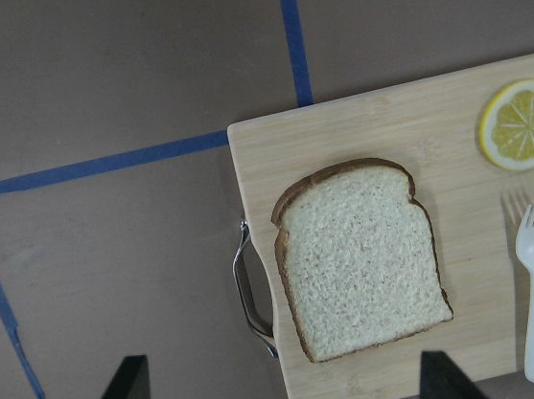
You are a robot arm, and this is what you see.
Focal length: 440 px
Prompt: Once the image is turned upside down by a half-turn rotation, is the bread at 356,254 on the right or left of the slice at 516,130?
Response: right

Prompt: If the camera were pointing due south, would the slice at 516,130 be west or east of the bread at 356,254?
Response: west

